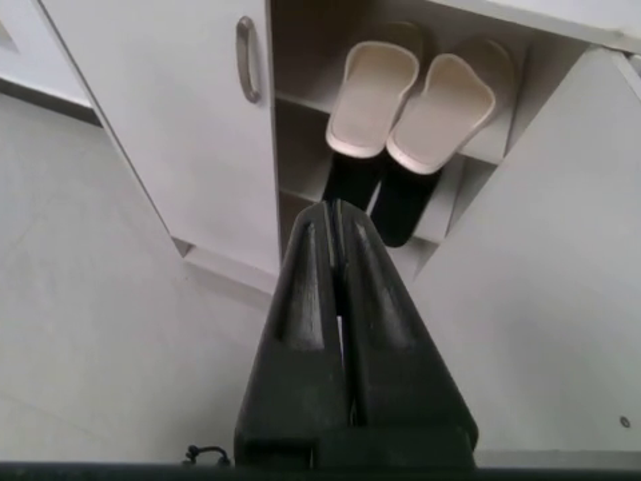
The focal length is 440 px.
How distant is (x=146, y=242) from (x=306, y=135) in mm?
591

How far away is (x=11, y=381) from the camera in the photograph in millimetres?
1032

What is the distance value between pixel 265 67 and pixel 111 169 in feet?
3.163

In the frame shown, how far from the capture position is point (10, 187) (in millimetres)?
1223

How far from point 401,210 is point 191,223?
0.432 meters

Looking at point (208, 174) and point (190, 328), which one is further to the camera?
point (190, 328)

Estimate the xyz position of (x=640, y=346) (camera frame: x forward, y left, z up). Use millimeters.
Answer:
(352, -247, -82)

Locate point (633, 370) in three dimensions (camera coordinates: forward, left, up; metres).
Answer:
(0.361, -0.249, -0.104)

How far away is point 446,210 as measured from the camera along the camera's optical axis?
81.7 centimetres

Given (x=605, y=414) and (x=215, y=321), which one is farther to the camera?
(x=215, y=321)

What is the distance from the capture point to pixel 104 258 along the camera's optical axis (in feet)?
3.799

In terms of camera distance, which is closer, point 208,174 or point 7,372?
point 208,174

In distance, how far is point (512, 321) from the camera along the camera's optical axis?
0.525 meters

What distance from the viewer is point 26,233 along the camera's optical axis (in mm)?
1175

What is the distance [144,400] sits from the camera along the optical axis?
1032 millimetres

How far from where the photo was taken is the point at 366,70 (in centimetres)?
59.1

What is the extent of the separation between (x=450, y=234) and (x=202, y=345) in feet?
2.309

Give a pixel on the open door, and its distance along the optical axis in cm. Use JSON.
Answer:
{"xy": [584, 281], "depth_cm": 40.0}
